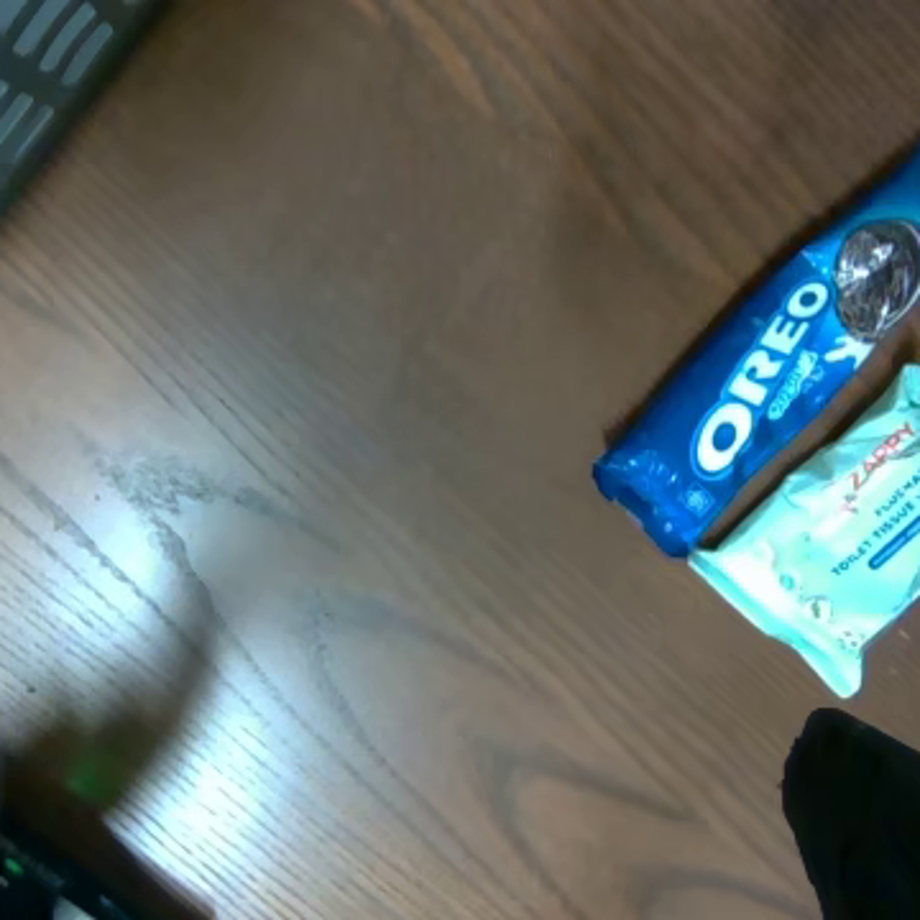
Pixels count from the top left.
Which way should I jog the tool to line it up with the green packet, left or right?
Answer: Right
